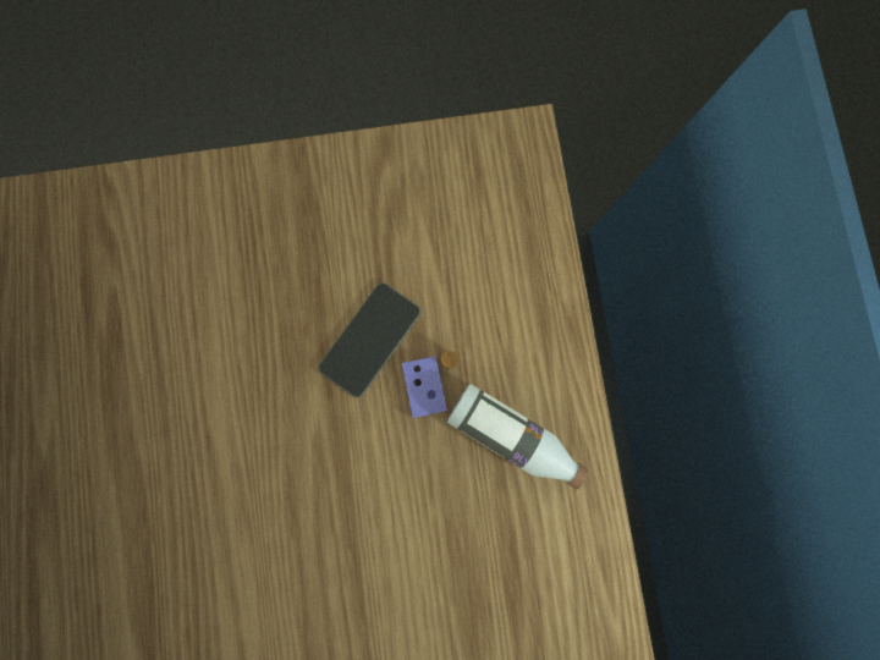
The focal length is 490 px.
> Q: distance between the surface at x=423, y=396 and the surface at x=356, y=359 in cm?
10 centimetres.
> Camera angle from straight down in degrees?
7 deg.
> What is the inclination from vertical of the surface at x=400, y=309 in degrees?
90 deg.
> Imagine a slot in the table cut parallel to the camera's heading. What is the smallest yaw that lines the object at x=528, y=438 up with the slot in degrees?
57 deg.
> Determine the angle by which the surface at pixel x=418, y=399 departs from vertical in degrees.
90 deg.
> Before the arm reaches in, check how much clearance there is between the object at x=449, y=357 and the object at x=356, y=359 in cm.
6 centimetres.
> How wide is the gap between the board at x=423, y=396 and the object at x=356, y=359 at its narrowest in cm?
2 centimetres.
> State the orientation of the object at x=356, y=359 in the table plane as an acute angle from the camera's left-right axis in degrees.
55 deg.
